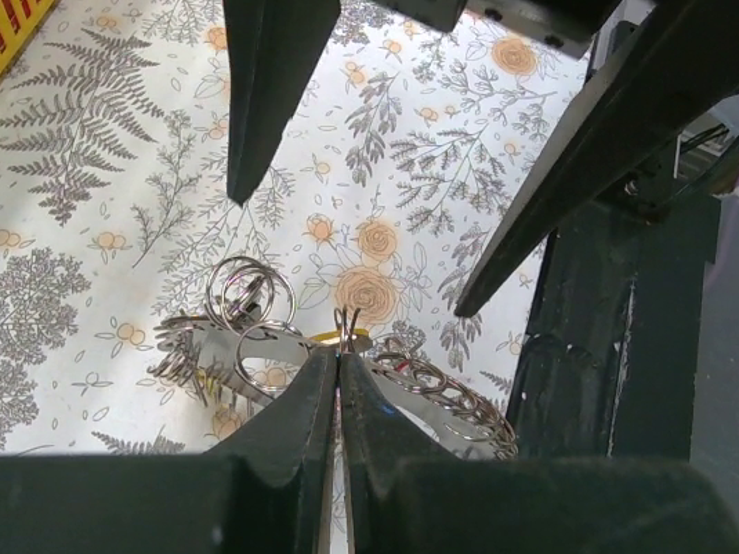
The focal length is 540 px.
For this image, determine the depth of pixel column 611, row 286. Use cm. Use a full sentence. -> The depth of pixel column 611, row 286 is 39.3 centimeters.
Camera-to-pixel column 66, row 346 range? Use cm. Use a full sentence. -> The depth of pixel column 66, row 346 is 29.5 centimeters.
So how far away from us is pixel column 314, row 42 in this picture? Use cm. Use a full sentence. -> From where the picture was taken, pixel column 314, row 42 is about 16.7 centimeters away.
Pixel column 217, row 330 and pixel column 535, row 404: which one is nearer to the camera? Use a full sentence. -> Comparing pixel column 217, row 330 with pixel column 535, row 404, the nearer to the camera is pixel column 217, row 330.
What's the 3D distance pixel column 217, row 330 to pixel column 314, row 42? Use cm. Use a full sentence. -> Between pixel column 217, row 330 and pixel column 314, row 42, the distance is 9.4 centimeters.
